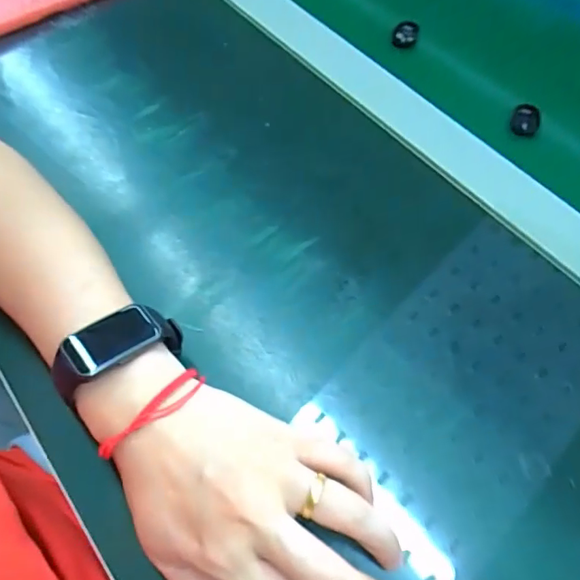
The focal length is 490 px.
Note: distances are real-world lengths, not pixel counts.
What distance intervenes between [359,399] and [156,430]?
4.36 inches

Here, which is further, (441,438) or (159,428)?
(441,438)

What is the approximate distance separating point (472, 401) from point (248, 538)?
0.143 metres

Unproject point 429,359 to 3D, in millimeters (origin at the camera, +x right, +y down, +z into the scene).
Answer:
(80, 39, 280)

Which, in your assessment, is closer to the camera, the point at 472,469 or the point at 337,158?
the point at 472,469

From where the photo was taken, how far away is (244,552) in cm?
19.9

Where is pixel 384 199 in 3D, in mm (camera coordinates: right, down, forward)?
(68, -64, 350)

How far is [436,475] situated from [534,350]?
94 mm

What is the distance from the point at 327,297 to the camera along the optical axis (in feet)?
0.986

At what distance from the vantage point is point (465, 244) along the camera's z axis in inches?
12.38

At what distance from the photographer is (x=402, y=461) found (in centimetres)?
25.8

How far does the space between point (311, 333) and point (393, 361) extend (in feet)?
0.164

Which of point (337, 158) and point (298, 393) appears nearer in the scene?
point (298, 393)

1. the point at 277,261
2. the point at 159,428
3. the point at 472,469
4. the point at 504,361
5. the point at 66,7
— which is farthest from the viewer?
the point at 66,7

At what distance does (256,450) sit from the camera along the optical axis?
0.219 metres

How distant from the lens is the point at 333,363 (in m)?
0.282

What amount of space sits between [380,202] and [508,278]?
0.100 metres

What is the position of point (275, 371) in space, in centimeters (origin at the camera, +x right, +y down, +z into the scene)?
(-0.9, 4.9, 29.4)

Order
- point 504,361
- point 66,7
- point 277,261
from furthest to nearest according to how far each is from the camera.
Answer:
point 66,7
point 277,261
point 504,361

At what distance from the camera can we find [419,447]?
0.260 metres

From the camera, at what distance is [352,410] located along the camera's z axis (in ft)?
0.886

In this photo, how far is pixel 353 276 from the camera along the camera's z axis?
30.8 cm
